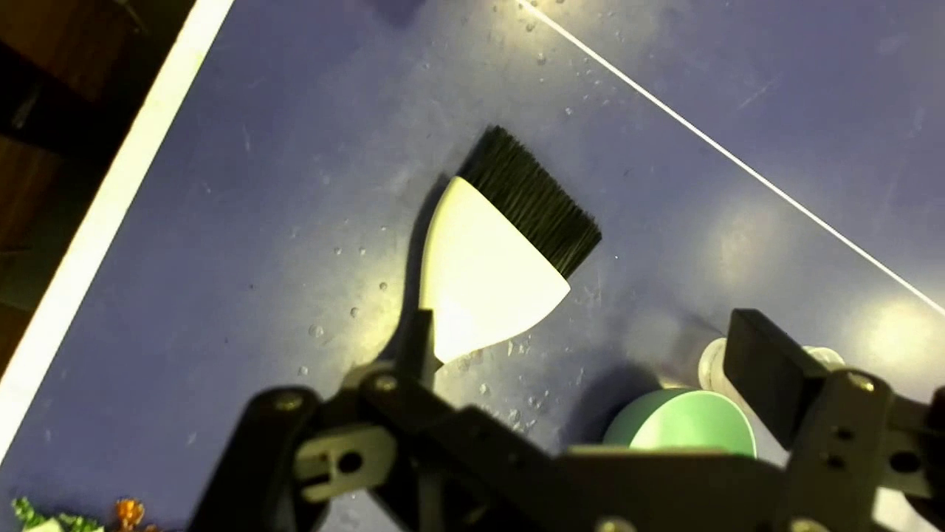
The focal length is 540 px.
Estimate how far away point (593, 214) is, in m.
0.531
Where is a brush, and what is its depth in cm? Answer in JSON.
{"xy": [513, 235], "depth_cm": 47.0}
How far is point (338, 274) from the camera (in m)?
0.434
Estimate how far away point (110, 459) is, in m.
0.381
